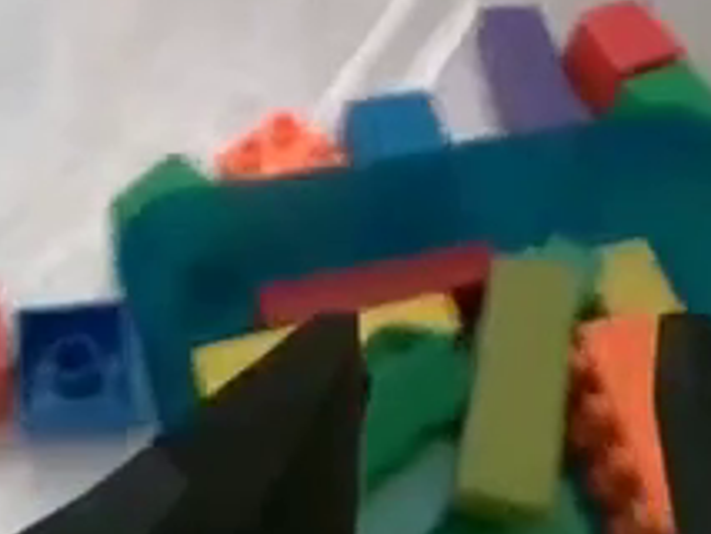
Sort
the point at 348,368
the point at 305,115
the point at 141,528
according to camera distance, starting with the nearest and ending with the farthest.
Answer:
the point at 141,528 < the point at 348,368 < the point at 305,115

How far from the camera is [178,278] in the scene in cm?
30.3

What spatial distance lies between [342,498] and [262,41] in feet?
1.088

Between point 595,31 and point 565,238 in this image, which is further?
point 595,31

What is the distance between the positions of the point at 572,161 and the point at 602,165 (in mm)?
12

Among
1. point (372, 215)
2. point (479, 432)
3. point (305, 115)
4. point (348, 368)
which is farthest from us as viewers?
point (305, 115)

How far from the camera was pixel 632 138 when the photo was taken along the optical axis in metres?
0.344

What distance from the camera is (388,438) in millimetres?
290

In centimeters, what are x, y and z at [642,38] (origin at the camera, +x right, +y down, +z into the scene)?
(10.6, -8.5, 39.1)

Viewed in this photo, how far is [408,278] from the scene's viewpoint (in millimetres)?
326

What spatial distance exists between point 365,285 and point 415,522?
72mm

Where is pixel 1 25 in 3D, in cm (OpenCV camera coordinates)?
(-13.0, -8.9, 39.4)

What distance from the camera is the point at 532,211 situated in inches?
13.47

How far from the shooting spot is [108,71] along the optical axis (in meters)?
0.388

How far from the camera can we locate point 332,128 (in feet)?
1.276

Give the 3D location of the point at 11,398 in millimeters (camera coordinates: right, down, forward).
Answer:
(-95, 36, 306)

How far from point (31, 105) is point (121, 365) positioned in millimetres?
123

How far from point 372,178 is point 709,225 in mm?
111

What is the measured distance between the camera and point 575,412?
317 millimetres

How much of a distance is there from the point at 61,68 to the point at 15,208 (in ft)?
0.203

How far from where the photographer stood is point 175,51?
0.399 metres

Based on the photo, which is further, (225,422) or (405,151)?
(405,151)

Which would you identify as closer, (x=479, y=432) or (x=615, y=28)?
(x=479, y=432)
